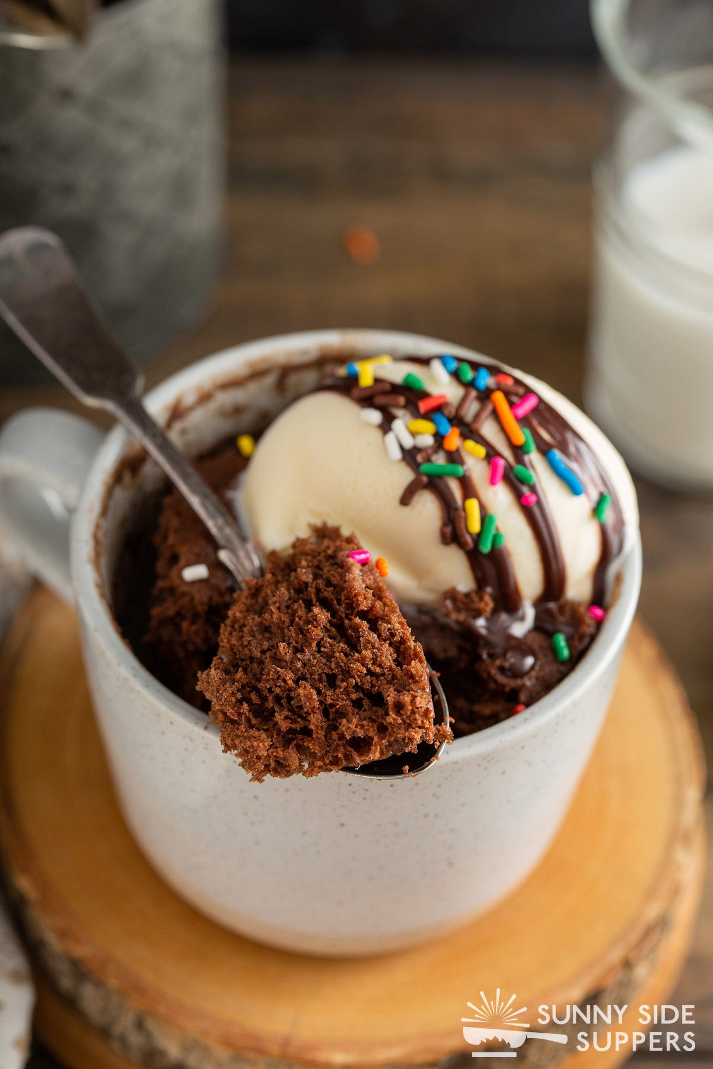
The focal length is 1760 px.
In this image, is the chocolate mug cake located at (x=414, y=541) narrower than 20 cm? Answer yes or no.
yes

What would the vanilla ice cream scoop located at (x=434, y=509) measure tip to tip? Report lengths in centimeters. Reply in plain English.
At full length, the vanilla ice cream scoop located at (x=434, y=509) measures close to 6.0 cm.

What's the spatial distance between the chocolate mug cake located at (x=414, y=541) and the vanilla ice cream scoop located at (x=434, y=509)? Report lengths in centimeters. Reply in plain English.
distance from the chocolate mug cake located at (x=414, y=541) to the vanilla ice cream scoop located at (x=434, y=509) is roughly 0.6 cm

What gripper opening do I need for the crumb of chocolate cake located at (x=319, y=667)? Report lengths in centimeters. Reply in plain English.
The true width of the crumb of chocolate cake located at (x=319, y=667) is 3.3 cm.

